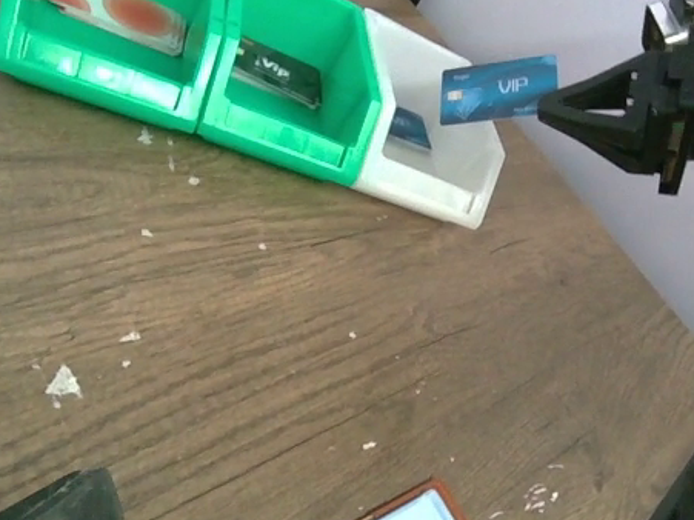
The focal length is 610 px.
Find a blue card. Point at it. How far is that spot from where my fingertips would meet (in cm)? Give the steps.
Where the fingertips would meet: at (399, 503), depth ≈ 9.5 cm
Blue card: at (503, 90), depth ≈ 44.0 cm
Ahead = object depth − fingertip depth = 44.0 − 9.5 = 34.5 cm
Right of the fingertips ≈ 7.9 cm
Down from the fingertips ≈ -17.6 cm
Distance = √(ahead² + right² + down²) = √(34.5² + 7.9² + (-17.6)²) = 39.5 cm
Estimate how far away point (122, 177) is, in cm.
38.2
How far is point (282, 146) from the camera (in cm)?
43.0
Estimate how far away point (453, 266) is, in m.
0.513
